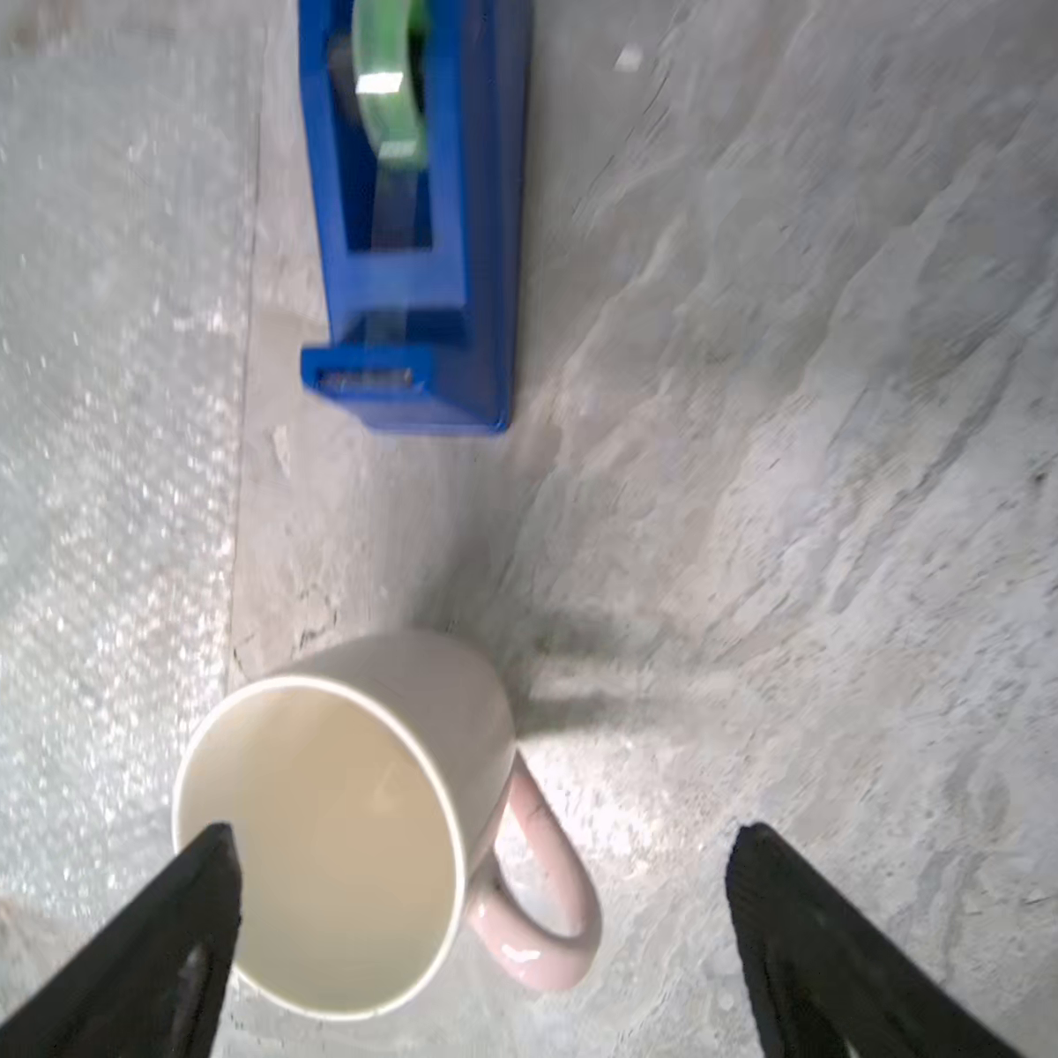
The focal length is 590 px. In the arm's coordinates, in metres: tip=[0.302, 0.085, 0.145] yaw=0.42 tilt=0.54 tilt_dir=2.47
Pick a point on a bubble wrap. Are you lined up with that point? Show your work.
Bubble wrap: pixel (21, 204)
Where the gripper would land: (575, 663)
Error right in the picture ≈ -0.276 m
Error up in the picture ≈ 0.201 m
Picture right, in the arm's axes = (cos(yaw), sin(yaw)) = (cos(0.42), sin(0.42)) = (0.913, 0.408)
Picture up, in the arm's axes = (-sin(yaw), cos(yaw)) = (-0.408, 0.913)
Move = error right × picture right + error up × picture up = -0.276 × (0.913, 0.408) + 0.201 × (-0.408, 0.913) = (-0.334, 0.071) m
Target = tip + move = (0.302, 0.085) + (-0.334, 0.071) = (-0.032, 0.156) m
Length of the move = √((-0.334)² + 0.071²) = 0.341 m
Lined up (within 0.02 m)? 0.341 ≥ 0.02, so no
